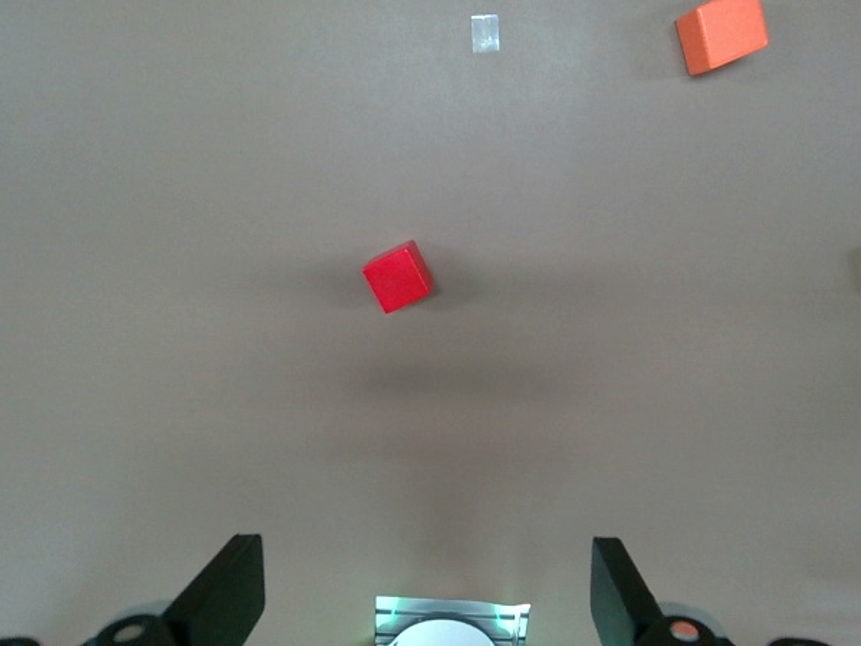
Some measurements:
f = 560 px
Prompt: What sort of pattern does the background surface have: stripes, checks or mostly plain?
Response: Mostly plain

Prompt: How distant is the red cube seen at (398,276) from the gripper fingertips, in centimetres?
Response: 38.3 centimetres

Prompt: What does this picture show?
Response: A red block and an orange block rest on a plain grey surface, with dark gripper fingers at the bottom edge.

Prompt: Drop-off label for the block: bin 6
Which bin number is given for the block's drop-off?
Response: The block should go in bin 6.

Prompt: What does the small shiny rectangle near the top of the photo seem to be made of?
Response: Clear plastic or tape

